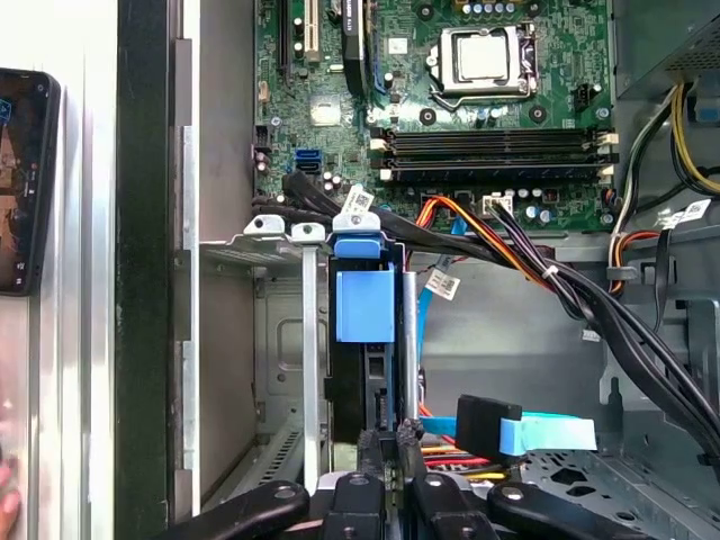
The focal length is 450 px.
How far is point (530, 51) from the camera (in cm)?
30.3
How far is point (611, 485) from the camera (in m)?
0.244
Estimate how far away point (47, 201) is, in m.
0.328
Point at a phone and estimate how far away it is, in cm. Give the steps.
Pixel: (28, 92)
Edges: (30, 71), (30, 294)
Span in the image = 294 − 71 = 223 px
True span ≈ 16.4 cm
Depth = focal length × true span / span in the image = 450 × 16.4 / 223 = 33.1 cm
